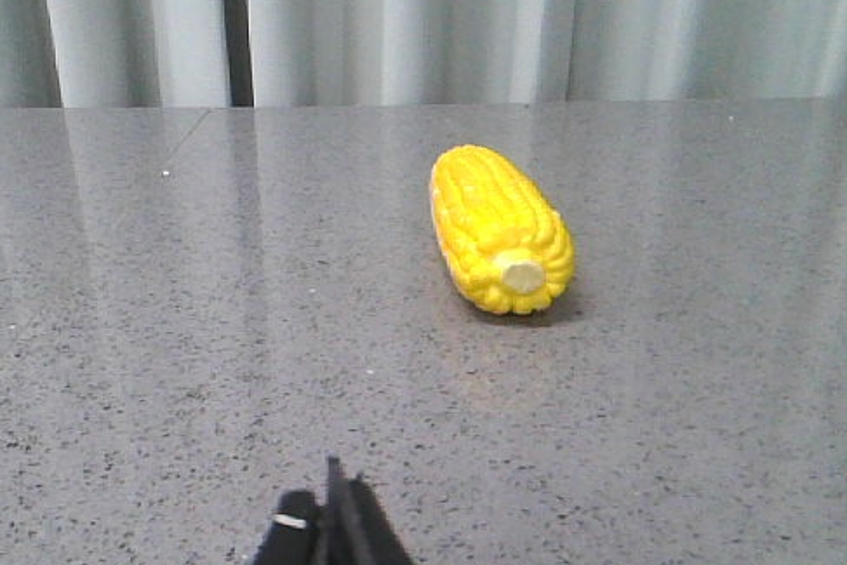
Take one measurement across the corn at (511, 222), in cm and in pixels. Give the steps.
Physical size: about 5.0 cm
Edge pixels: (442, 253), (552, 205)
Size in the image = sqrt((552 - 442)^2 + (253 - 205)^2) = 120 px
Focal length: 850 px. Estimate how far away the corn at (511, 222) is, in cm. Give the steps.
Depth = focal length * physical size / size in the image = 850 * 5.0 / 120 = 35.4 cm
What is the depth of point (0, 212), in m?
0.510
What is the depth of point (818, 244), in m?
0.430
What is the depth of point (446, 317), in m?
0.367
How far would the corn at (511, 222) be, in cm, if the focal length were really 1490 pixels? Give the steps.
Depth = focal length * physical size / size in the image = 1490 * 5.0 / 120 = 62.1 cm
